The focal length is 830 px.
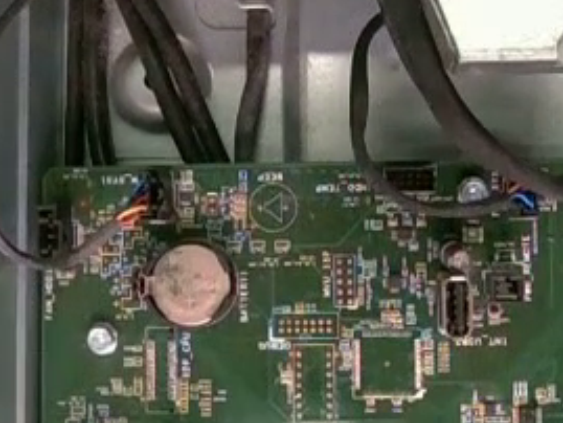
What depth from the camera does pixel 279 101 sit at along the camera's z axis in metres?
0.227

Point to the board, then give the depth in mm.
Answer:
(352, 371), 209 mm

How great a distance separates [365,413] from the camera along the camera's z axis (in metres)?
0.208

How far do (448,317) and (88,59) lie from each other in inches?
4.73

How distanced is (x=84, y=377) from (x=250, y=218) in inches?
2.31

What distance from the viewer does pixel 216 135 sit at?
226 millimetres

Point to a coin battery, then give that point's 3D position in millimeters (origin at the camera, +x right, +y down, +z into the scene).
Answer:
(189,281), at (-22, 17, 207)

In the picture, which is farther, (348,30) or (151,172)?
(348,30)

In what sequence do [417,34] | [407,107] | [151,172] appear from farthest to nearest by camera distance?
[407,107]
[151,172]
[417,34]

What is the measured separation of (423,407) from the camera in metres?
0.207

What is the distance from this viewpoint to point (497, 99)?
21.9cm

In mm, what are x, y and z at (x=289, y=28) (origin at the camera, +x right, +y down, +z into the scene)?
(2, -51, 226)

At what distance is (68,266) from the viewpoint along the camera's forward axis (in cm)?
20.2

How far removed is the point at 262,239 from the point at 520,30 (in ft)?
0.336

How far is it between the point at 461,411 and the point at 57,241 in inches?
4.29

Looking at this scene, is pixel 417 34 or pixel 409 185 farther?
pixel 409 185

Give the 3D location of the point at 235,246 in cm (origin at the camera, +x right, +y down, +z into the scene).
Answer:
(-1.1, 0.9, 21.3)

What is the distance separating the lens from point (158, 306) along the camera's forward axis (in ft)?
0.683

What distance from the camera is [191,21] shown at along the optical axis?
0.233 metres
